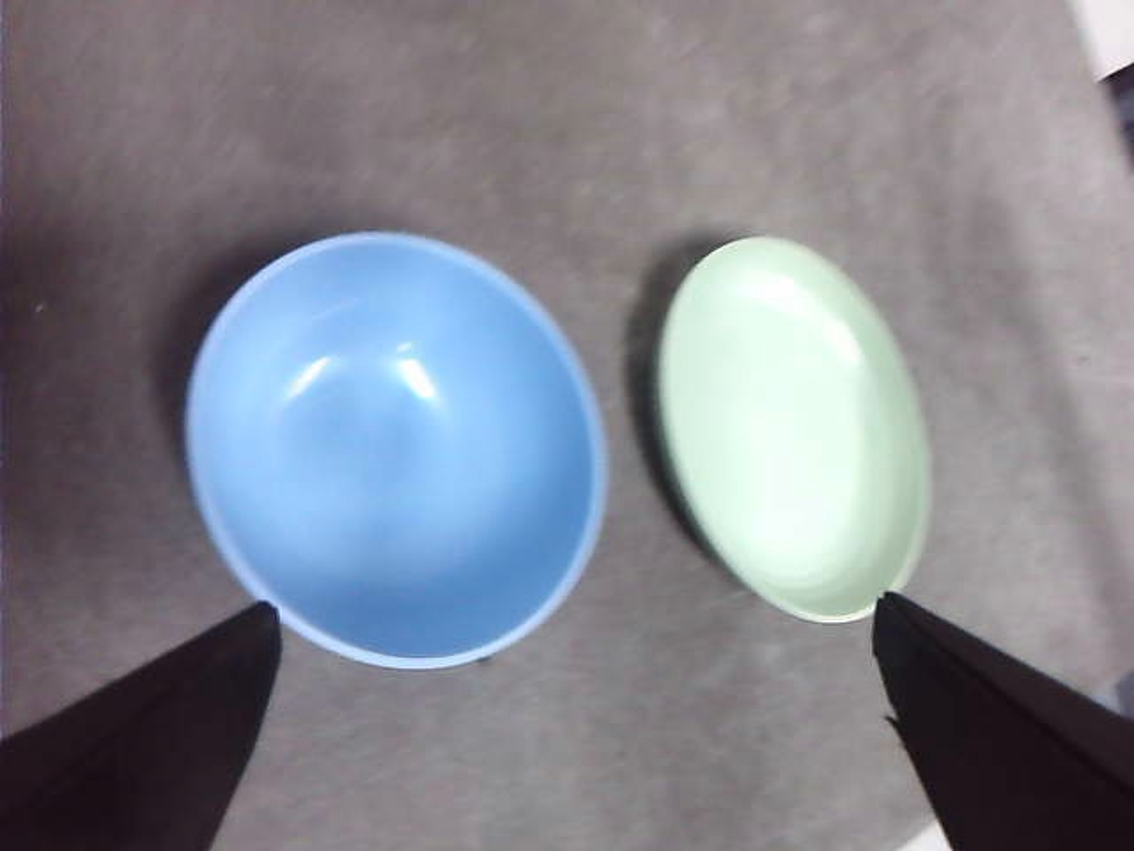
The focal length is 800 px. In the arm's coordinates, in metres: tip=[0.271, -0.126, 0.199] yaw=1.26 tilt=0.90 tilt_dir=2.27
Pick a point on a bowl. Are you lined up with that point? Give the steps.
Bowl: pixel (396, 442)
Spot straight below the gripper: (275, 684)
Error right in the image ≈ 0.030 m
Error up in the image ≈ 0.086 m
Image right, in the arm's axes = (cos(yaw), sin(yaw)) = (cos(1.26), sin(1.26)) = (0.306, 0.952)
Image up, in the arm's axes = (-sin(yaw), cos(yaw)) = (-0.952, 0.306)
Move = error right × image right + error up × image up = 0.030 × (0.306, 0.952) + 0.086 × (-0.952, 0.306) = (-0.073, 0.055) m
Goal = tip + move = (0.271, -0.126) + (-0.073, 0.055) = (0.198, -0.071) m
Distance to move = √((-0.073)² + 0.055²) = 0.091 m
Lined up (within 0.02 m)? 0.091 ≥ 0.02, so no
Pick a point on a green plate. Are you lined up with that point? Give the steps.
Green plate: pixel (792, 424)
Spot straight below the gripper: (275, 684)
Error right in the image ≈ 0.253 m
Error up in the image ≈ 0.141 m
Image right, in the arm's axes = (cos(yaw), sin(yaw)) = (cos(1.26), sin(1.26)) = (0.306, 0.952)
Image up, in the arm's axes = (-sin(yaw), cos(yaw)) = (-0.952, 0.306)
Move = error right × image right + error up × image up = 0.253 × (0.306, 0.952) + 0.141 × (-0.952, 0.306) = (-0.057, 0.284) m
Goal = tip + move = (0.271, -0.126) + (-0.057, 0.284) = (0.214, 0.158) m
Distance to move = √((-0.057)² + 0.284²) = 0.290 m
Lined up (within 0.02 m)? 0.290 ≥ 0.02, so no
